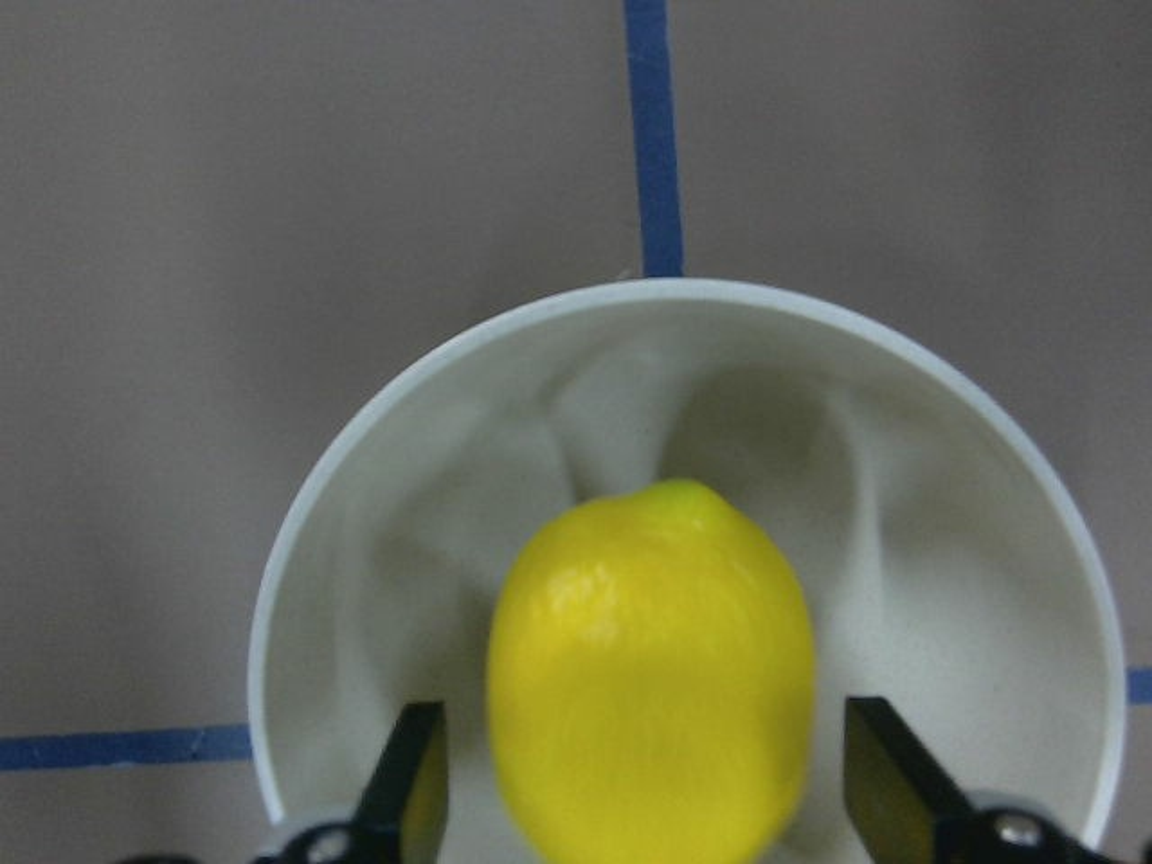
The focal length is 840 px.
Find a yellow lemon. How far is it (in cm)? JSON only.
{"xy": [654, 657], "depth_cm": 15.3}
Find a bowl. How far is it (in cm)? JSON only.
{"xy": [933, 539], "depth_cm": 19.8}
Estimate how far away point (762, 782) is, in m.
0.159
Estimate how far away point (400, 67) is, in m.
0.203
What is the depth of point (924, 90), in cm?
19.5
